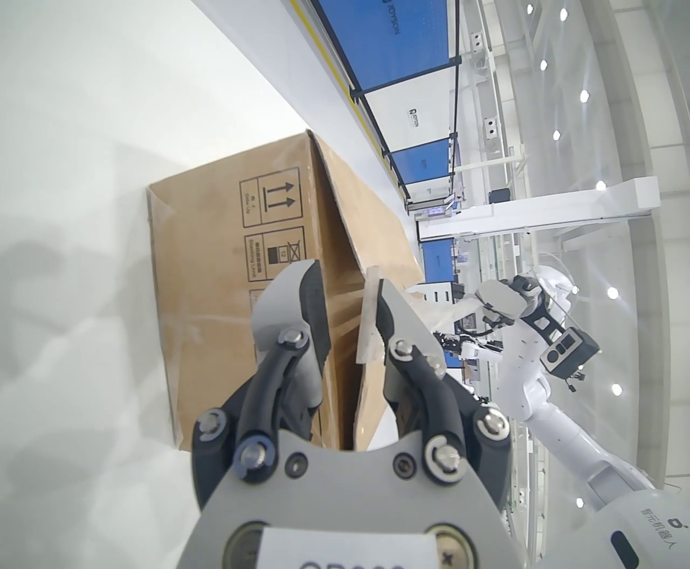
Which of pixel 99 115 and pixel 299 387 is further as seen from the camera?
pixel 99 115

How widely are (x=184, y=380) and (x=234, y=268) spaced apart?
0.112m

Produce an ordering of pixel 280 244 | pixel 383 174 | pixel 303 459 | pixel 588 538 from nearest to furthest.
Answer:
pixel 303 459, pixel 280 244, pixel 588 538, pixel 383 174

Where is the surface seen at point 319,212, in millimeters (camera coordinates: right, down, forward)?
(-20, -46, 163)

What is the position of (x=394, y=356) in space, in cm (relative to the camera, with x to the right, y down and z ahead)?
(1.4, 2.3, 8.3)

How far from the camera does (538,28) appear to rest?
5.217 metres

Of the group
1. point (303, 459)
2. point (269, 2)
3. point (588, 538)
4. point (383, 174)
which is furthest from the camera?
point (383, 174)

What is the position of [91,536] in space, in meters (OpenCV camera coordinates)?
(-0.183, 0.177, 0.156)

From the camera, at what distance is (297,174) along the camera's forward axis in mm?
162

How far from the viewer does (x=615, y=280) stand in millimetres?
5151

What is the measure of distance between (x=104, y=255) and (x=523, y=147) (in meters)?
7.910

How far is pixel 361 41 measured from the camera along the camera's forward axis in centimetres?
213.4

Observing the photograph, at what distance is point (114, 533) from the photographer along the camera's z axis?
16.9 cm

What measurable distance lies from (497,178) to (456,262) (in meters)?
2.397

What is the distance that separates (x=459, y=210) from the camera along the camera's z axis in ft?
21.826

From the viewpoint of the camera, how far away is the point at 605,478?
49.5 cm

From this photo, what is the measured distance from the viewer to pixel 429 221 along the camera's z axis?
6.975 metres

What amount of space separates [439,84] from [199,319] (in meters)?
3.417

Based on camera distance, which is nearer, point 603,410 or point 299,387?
point 299,387

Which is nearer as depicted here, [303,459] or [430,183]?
[303,459]

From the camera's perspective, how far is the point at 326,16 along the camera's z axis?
1905 millimetres

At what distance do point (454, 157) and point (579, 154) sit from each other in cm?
354.9

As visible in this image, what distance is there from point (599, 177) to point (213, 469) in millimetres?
7446
